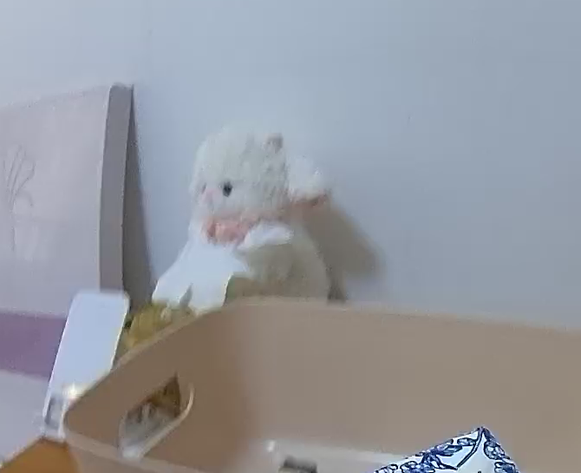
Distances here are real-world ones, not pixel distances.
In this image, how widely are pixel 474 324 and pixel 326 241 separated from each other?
0.352 metres

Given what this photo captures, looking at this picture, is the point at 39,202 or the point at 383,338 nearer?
the point at 383,338

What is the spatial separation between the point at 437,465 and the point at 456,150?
0.543m

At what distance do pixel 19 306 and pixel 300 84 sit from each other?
19.57 inches

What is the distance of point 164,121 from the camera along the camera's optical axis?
2.635 ft

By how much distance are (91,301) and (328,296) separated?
321 millimetres

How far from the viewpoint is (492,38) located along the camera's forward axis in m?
0.595

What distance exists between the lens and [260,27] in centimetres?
71.1

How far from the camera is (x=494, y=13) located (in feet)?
1.929

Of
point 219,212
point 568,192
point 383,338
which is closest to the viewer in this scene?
point 383,338

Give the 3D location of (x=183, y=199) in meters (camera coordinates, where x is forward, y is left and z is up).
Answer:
(0.816, 0.136, 0.050)

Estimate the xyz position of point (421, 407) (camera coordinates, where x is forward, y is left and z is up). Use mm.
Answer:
(417, -87, -114)

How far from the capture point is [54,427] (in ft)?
1.549

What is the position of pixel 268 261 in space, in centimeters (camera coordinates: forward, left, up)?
(61.7, 2.1, -2.3)

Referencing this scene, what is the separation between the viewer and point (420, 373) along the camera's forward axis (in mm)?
415

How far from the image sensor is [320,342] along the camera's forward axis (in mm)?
443

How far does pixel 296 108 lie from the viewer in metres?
0.714

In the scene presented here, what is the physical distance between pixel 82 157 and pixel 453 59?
0.463 meters

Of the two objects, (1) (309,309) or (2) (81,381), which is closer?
(1) (309,309)

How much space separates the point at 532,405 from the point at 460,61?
369 mm

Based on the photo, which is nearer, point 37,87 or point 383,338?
point 383,338

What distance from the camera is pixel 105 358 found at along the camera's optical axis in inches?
18.66

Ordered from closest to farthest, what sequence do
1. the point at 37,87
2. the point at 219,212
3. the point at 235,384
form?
the point at 235,384, the point at 219,212, the point at 37,87
